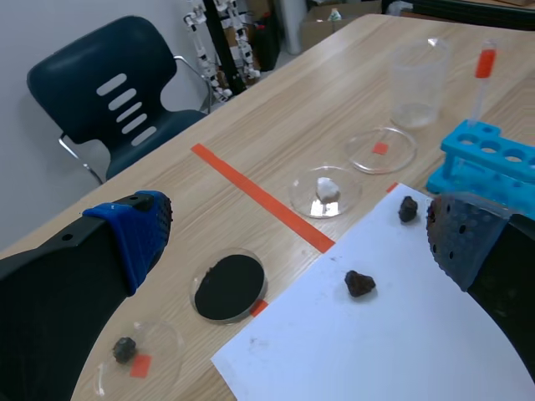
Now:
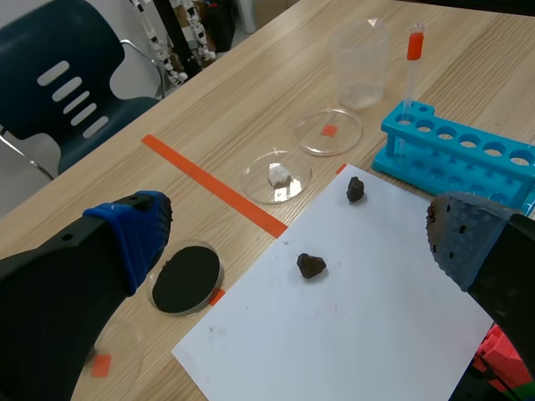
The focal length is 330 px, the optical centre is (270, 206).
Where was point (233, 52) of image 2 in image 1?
[282, 70]
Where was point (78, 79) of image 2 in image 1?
[133, 91]
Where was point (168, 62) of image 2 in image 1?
[215, 78]
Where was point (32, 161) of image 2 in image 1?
[85, 164]
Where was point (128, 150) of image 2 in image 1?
[178, 158]
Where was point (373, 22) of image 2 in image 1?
[433, 41]
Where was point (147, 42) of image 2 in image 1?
[196, 59]
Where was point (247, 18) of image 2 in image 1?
[293, 40]
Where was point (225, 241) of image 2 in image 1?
[270, 252]
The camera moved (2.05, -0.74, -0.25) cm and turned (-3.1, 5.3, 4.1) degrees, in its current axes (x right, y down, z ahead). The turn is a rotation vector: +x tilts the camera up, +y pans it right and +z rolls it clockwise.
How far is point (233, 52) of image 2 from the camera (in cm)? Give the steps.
In image 1: (282, 70)
Lens distortion: small
Corrected for the turn = (282, 70) rotated by (3.1, -5.3, -4.1) degrees = (241, 49)
Parallax in x = 241 - 233 = 8 px, too small to triangulate
Estimated depth ≈ 66.5 cm
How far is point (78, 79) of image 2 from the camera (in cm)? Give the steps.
In image 1: (133, 91)
Lens distortion: small
Corrected for the turn = (133, 91) rotated by (3.1, -5.3, -4.1) degrees = (83, 77)
Parallax in x = 83 - 78 = 5 px, too small to triangulate
Estimated depth ≈ 104.0 cm
